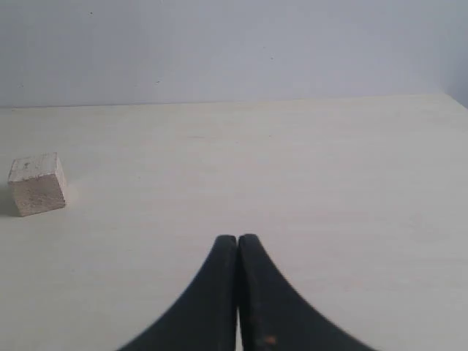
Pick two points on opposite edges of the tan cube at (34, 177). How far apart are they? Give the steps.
Actual span ≈ 6.9 cm
Edges: (30, 156), (43, 212)
Apparent span = √((43 - 30)² + (212 - 156)²) = 57 px
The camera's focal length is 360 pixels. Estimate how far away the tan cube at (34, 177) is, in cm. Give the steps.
Distance = focal length × actual span / apparent span = 360 × 6.9 / 57 = 43.6 cm
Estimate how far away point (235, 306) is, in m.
0.095
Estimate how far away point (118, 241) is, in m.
0.390
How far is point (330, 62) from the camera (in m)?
0.656
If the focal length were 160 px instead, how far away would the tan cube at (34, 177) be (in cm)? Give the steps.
Distance = focal length × actual span / apparent span = 160 × 6.9 / 57 = 19.4 cm
